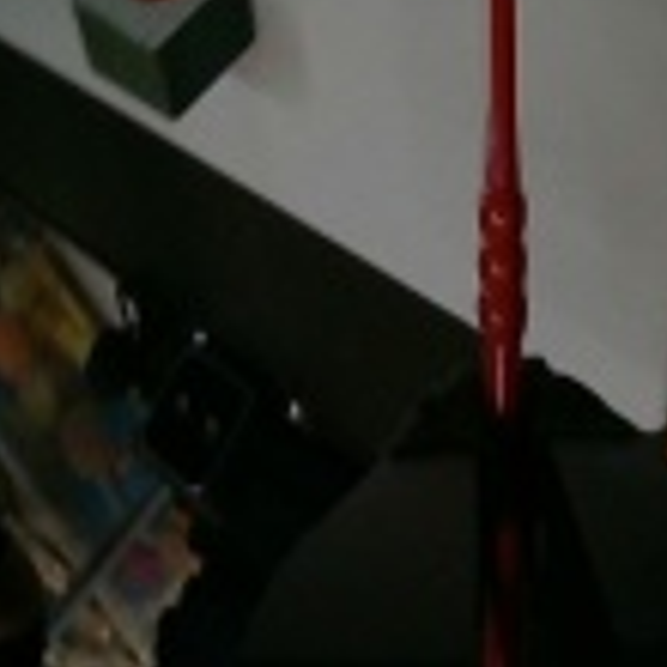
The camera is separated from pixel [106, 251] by 0.463 m.
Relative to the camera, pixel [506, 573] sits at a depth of 0.121 m.
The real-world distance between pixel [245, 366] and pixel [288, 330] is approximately 0.047 m.
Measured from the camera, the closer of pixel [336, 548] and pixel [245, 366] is pixel [336, 548].
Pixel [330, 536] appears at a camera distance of 0.095 m.
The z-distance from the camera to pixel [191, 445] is 0.416 m.
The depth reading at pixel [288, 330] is 0.380 m.
